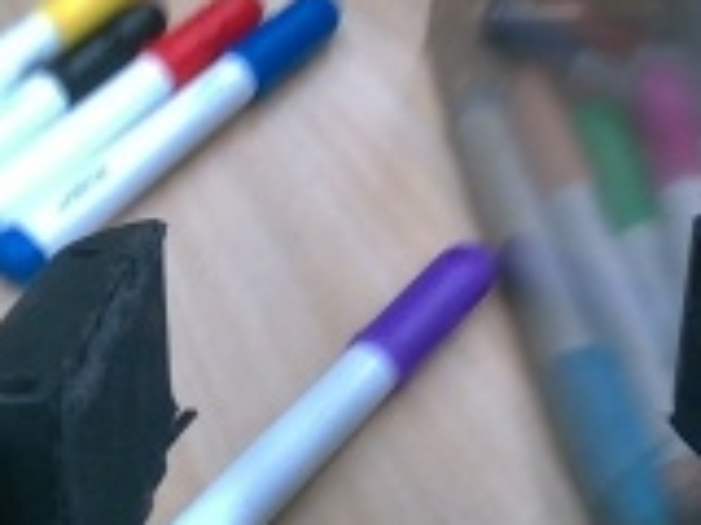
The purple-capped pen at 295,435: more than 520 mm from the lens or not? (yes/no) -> no
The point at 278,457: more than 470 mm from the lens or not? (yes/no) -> no
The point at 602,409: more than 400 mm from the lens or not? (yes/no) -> no
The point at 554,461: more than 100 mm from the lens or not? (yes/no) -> yes
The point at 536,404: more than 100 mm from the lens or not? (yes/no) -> yes
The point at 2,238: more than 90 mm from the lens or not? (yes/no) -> yes
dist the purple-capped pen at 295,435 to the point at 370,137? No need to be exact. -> 106 mm
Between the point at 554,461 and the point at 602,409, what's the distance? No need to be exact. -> 21 mm
